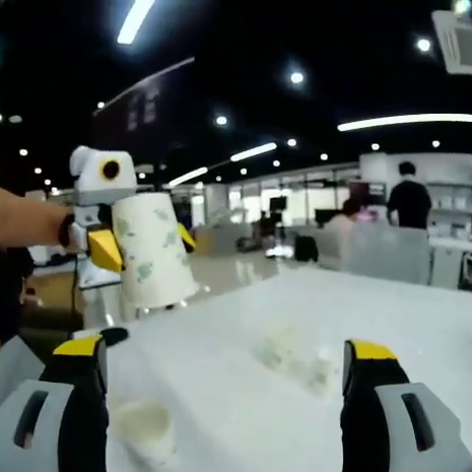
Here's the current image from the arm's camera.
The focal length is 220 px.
**Question:** Measure the width of the large paper cup located at column 156, row 274 from the image. I need it in cm. Leave out the unit.
**Answer:** 4.7

